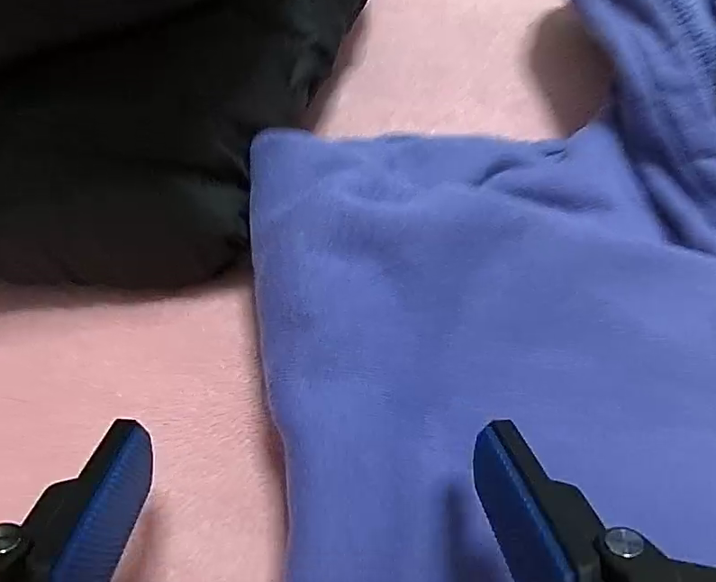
**What depth would a depth sensor at the camera report for the spot at pixel (x=290, y=242)? I need it in cm. Round it. Don't use digits.**
Sixteen centimetres

**What's nearer the camera in this picture, the spot at pixel (x=376, y=30) or the spot at pixel (x=403, y=153)?**
The spot at pixel (x=403, y=153)

**Can you see whether the spot at pixel (x=524, y=39) or the spot at pixel (x=421, y=261) is farther from the camera?**
The spot at pixel (x=524, y=39)

**Not the pixel distance, the real one: how far is the spot at pixel (x=421, y=261) from the spot at pixel (x=403, y=153)? I need it in cm. Round it. Don't use digits.**
Five centimetres

